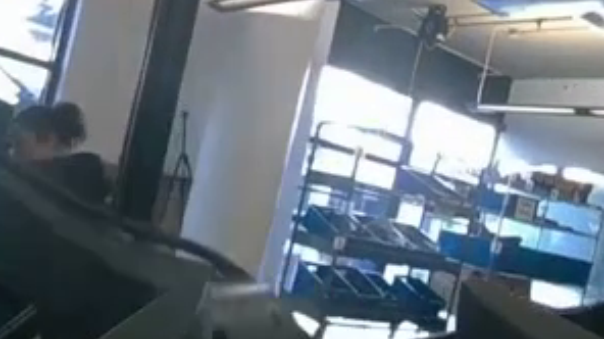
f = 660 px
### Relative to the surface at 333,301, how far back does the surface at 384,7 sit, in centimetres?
73

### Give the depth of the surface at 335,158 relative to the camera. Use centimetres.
510

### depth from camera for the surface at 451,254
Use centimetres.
531

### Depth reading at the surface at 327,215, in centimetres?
479

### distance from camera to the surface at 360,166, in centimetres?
519

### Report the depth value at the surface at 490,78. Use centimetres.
599

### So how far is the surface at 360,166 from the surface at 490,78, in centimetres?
168

